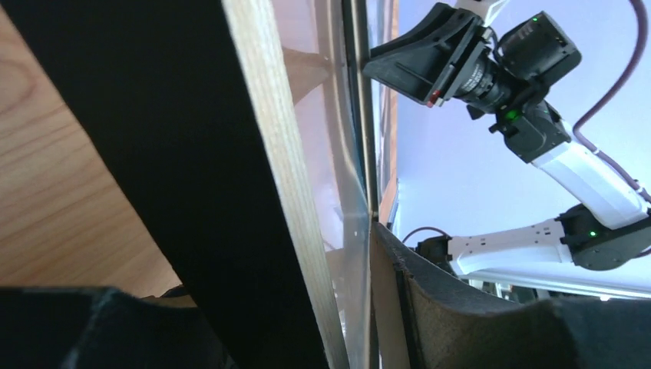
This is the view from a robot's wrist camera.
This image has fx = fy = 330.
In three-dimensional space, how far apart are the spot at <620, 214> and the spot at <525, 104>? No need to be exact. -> roughly 24 cm
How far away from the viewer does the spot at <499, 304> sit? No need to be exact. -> roughly 5 cm
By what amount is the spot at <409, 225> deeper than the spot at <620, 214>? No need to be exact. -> roughly 56 cm
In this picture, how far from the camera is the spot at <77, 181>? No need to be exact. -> roughly 10 cm
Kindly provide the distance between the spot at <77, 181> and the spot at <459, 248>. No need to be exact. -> roughly 64 cm
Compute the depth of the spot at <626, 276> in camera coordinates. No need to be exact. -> roughly 85 cm
